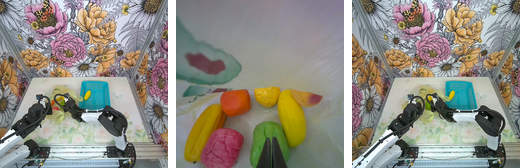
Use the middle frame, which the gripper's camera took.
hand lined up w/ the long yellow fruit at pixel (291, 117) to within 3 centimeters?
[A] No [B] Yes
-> [A]
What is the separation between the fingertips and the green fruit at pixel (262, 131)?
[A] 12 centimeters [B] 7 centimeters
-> [B]
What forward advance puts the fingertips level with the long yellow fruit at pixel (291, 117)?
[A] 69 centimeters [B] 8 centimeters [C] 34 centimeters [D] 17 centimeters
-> [B]
